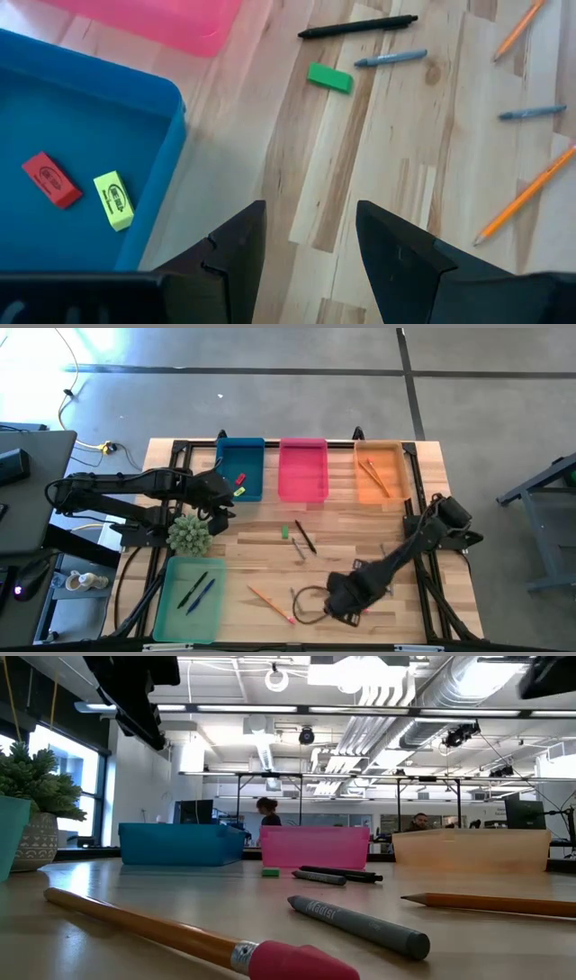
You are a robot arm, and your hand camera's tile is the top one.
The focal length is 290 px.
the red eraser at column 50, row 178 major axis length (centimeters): 5.3
